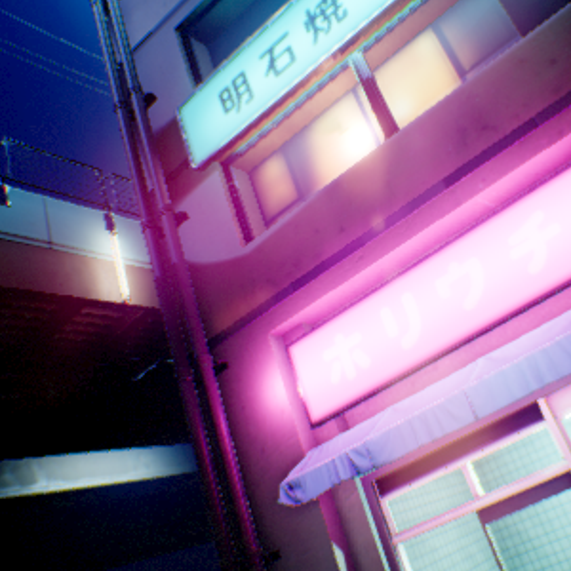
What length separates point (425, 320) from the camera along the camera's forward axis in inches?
274

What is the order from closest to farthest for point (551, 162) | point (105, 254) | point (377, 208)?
point (551, 162)
point (377, 208)
point (105, 254)

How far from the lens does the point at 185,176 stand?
1009 cm

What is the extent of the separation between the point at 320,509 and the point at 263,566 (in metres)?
0.94

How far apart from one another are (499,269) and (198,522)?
118 ft

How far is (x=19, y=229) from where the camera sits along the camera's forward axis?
45.3ft

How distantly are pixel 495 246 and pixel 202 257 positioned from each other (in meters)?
4.65

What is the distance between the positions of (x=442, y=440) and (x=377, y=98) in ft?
14.6

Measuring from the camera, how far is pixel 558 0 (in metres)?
6.96

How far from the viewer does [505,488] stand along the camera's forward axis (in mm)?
6435

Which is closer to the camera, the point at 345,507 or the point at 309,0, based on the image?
the point at 345,507

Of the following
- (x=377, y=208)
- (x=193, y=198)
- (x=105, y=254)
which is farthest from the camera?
(x=105, y=254)

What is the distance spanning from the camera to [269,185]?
9724 millimetres

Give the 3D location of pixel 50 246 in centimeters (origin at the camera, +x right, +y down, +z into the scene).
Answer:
(-495, -90, 1420)

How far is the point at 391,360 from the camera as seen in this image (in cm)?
718

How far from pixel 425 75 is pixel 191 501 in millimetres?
34969

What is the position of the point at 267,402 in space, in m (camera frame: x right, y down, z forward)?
(-0.18, 1.51, 8.24)

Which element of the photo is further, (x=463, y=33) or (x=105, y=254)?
(x=105, y=254)

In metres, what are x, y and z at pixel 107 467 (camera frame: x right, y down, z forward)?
(-5.98, 6.26, 23.11)

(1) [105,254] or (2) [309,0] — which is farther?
(1) [105,254]

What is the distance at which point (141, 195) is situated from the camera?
10.1 meters

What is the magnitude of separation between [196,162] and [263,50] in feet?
6.64

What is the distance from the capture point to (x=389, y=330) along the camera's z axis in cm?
726
